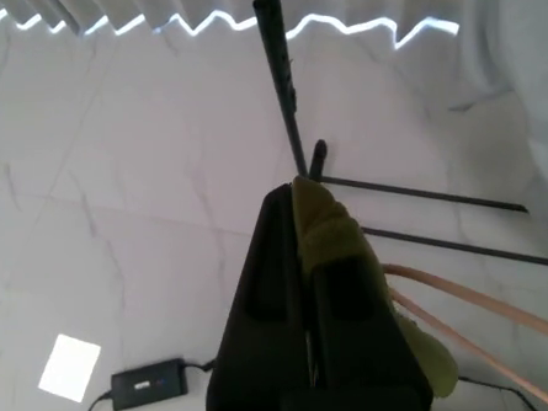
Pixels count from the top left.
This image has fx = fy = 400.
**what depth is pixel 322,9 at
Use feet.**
5 feet

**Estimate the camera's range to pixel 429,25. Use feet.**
5 feet

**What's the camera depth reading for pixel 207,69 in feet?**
5 feet

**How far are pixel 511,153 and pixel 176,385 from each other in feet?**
4 feet

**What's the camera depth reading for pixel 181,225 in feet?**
4 feet

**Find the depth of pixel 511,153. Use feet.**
4 feet

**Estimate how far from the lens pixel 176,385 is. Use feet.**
3 feet

